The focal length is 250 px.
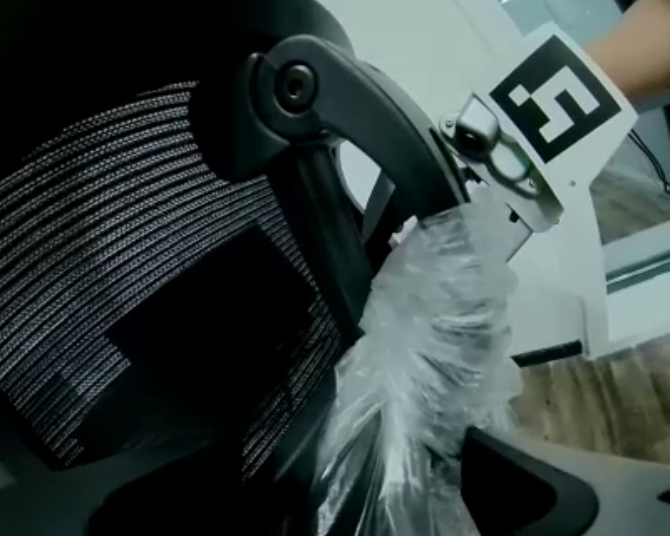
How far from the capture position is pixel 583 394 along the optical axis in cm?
68.8

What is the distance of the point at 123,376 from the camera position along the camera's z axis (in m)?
0.455

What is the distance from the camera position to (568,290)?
74.9 centimetres

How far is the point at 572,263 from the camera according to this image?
70.7cm

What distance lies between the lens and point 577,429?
24.13 inches

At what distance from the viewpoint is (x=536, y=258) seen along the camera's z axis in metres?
0.775

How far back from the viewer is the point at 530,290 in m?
0.839

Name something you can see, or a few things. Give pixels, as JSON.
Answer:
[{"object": "crinkled clear plastic wrap", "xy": [429, 329]}]
